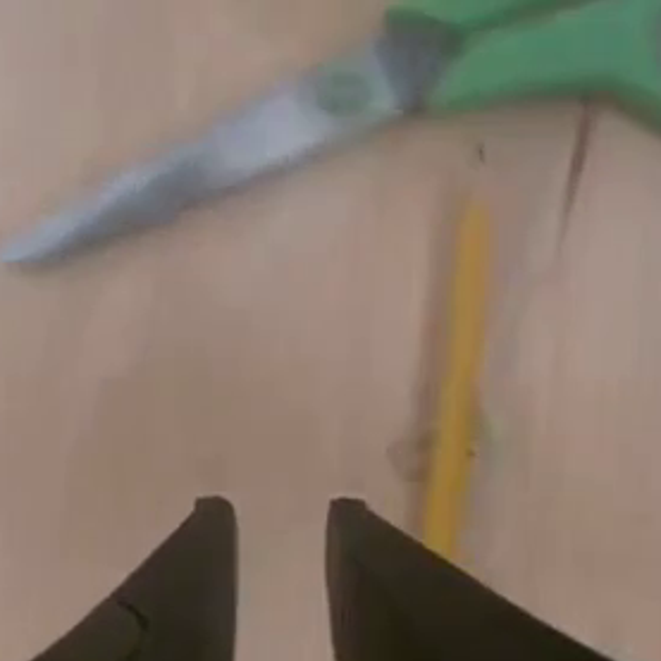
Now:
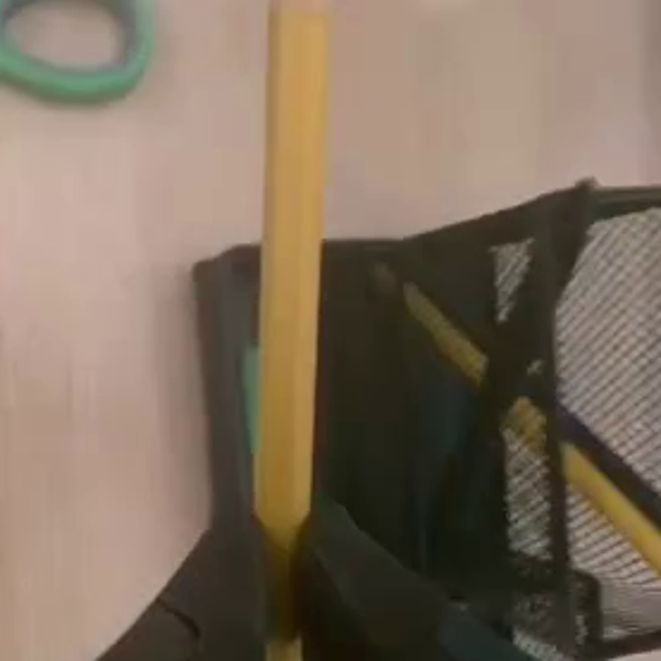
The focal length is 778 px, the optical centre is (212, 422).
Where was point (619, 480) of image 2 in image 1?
out of view
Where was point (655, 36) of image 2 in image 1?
out of view
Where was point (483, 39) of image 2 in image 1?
out of view
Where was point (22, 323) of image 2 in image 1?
[599, 434]
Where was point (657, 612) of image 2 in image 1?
out of view
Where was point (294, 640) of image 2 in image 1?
on the gripper
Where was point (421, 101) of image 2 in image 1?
out of view
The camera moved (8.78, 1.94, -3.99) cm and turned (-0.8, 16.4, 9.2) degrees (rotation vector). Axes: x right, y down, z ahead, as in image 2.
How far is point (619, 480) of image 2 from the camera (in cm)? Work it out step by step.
In image 1: out of view, so can't triangulate
Depth: about 19.3 cm
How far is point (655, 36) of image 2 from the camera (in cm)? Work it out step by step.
In image 1: out of view, so can't triangulate
Depth: about 27.9 cm
